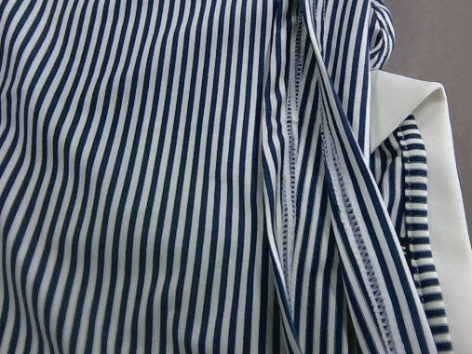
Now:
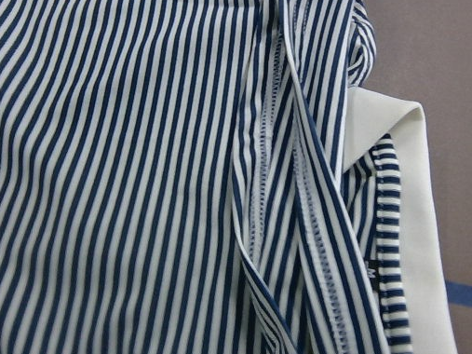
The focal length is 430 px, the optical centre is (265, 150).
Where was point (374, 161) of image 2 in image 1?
[399, 142]
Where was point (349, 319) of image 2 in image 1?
[387, 294]
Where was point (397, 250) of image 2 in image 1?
[426, 227]
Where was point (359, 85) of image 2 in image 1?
[380, 68]
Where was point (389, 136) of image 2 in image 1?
[413, 117]
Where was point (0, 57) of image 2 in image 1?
[28, 51]
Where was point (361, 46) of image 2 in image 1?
[380, 30]
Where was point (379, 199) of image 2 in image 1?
[406, 178]
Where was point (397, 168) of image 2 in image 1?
[423, 147]
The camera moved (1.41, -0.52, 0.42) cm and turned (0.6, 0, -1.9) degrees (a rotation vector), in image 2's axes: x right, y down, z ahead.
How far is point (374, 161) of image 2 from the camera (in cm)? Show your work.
In image 1: (399, 142)
Lens distortion: small
Without the rotation = (399, 142) rotated by (-0.6, 0, 1.9) degrees = (399, 151)
Disparity in x = 399 − 374 = 25 px
Pixels from centre = 399 − 265 = 134 px
Depth = (focal length × move right − pixels from centre × move ahead) ÷ disparity = (430 × 1.41 − 134 × 0.42) ÷ 25 = (606.3 − 56.28) ÷ 25 = 550.02 ÷ 25 = 22.0 cm
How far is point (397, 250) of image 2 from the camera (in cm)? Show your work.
In image 1: (426, 227)
Lens distortion: small
Without the rotation = (426, 227) rotated by (-0.6, 0, 1.9) degrees = (424, 237)
Disparity in x = 424 − 397 = 27 px
Pixels from centre = 424 − 265 = 159 px
Depth = (focal length × move right − pixels from centre × move ahead) ÷ disparity = (430 × 1.41 − 159 × 0.42) ÷ 27 = (606.3 − 66.78) ÷ 27 = 539.52 ÷ 27 = 20.0 cm
